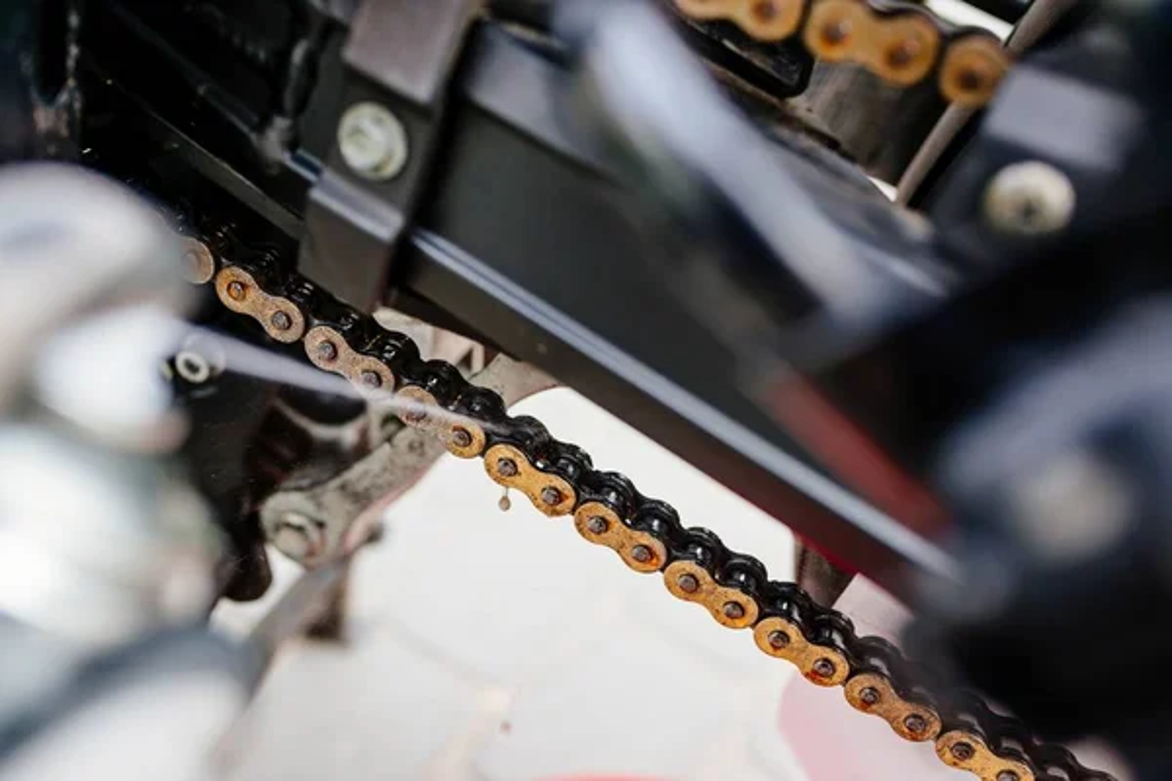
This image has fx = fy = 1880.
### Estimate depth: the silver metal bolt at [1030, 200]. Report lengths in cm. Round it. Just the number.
43

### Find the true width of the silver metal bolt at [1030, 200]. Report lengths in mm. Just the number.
20

